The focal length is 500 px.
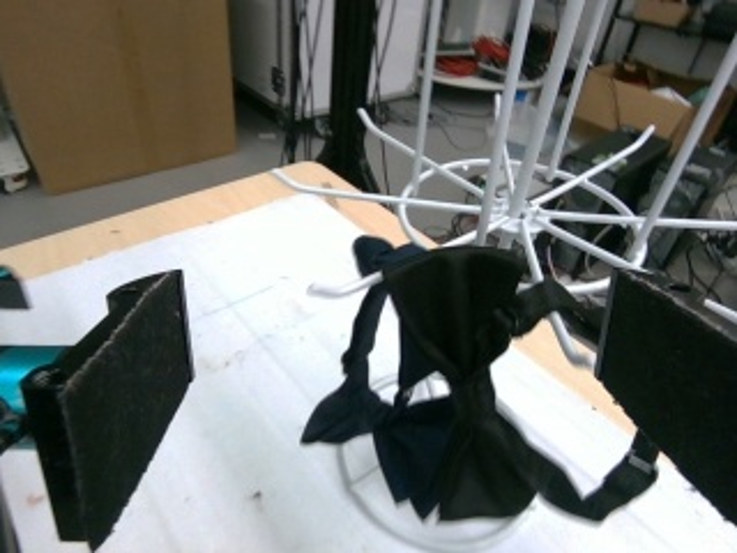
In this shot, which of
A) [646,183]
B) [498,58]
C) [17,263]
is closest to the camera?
[17,263]

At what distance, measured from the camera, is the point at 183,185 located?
6.221 feet

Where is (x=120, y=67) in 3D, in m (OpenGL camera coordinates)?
(-0.845, 0.711, -1.653)

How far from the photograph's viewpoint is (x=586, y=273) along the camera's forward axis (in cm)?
162.4

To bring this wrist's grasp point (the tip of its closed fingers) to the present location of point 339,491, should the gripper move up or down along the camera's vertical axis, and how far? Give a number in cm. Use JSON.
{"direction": "down", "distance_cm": 13.3}

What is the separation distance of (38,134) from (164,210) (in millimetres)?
1408

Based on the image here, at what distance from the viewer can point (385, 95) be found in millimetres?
2498

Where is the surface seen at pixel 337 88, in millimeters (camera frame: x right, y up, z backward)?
(-84, 499, -1327)

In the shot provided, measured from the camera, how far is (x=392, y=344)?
0.427 metres

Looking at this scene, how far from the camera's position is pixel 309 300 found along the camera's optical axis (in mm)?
462

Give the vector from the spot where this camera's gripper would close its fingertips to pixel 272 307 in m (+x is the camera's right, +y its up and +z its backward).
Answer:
(-0.089, -0.022, -0.338)

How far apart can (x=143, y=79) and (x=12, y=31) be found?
1.329 feet

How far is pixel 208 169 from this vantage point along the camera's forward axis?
2.005m

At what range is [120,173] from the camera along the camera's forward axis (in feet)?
6.121

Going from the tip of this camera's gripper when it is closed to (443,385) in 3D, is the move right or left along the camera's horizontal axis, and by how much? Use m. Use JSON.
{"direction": "right", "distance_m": 0.055}

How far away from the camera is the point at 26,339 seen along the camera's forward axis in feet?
1.294

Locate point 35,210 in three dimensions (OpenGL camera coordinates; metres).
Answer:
(-1.163, 0.229, -1.677)

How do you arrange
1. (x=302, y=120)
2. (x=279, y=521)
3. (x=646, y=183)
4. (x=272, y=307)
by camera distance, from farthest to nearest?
1. (x=646, y=183)
2. (x=302, y=120)
3. (x=272, y=307)
4. (x=279, y=521)

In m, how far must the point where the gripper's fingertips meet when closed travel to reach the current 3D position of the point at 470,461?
0.100

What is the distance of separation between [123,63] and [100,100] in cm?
15.0

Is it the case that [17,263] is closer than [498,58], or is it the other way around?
[17,263]

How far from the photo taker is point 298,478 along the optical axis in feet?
1.073

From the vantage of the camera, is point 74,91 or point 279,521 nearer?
point 279,521

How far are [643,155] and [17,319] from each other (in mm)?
1628

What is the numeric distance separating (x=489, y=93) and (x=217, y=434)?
3.059 meters

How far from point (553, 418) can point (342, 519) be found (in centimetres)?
18.0
